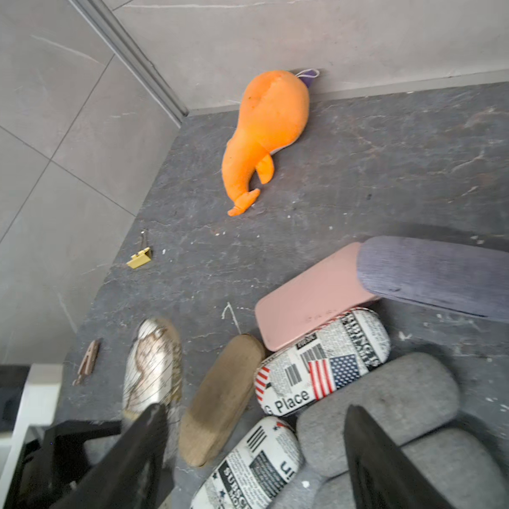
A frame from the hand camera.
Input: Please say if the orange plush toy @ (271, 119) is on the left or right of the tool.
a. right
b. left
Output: a. right
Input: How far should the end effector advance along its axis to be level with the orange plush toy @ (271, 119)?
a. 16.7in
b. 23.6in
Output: a. 16.7in
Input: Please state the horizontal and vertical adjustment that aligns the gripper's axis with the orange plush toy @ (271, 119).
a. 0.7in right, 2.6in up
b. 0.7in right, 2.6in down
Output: a. 0.7in right, 2.6in up
